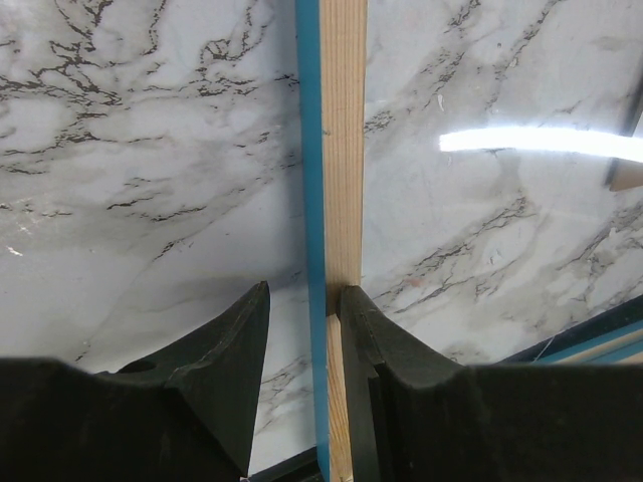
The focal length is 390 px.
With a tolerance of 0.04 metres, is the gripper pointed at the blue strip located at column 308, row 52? No.
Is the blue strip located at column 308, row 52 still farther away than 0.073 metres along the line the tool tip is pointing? No.
